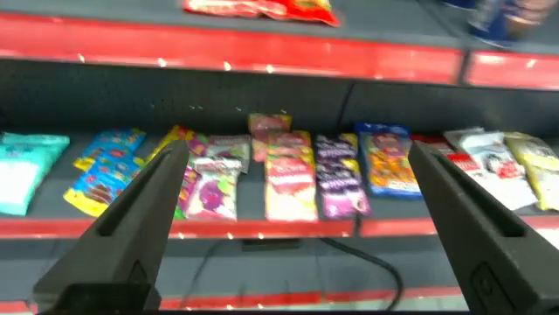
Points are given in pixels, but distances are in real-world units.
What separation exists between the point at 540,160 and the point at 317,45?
35.33 inches

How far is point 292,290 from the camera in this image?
92.3 cm

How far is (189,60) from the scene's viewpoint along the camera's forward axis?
0.314 meters

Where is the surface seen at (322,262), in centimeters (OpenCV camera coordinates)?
(15.0, 32.9, 99.1)

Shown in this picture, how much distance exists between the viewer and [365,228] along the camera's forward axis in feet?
2.198

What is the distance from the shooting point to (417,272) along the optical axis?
1.016m

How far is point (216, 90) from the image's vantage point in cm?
70.8

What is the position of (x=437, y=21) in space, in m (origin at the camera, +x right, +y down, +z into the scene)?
(0.216, -0.196, 0.391)

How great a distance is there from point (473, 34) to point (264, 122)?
0.513 m

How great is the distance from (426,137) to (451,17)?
502 millimetres

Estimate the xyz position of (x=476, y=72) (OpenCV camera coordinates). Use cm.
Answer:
(24.5, -11.6, 35.6)

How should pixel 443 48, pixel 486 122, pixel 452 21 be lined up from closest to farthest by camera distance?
1. pixel 443 48
2. pixel 452 21
3. pixel 486 122

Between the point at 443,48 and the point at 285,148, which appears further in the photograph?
the point at 285,148

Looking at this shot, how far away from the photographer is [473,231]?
9.0cm

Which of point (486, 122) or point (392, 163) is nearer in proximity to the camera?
point (392, 163)

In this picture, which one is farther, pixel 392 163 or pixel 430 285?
pixel 430 285

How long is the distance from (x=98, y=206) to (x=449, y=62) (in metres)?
0.654

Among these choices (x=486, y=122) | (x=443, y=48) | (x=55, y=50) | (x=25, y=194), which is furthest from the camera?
(x=486, y=122)

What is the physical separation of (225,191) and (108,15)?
40.7 centimetres

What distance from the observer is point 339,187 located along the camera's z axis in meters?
0.691

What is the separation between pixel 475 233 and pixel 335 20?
314 millimetres

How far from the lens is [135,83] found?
2.220 feet

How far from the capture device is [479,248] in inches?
3.44
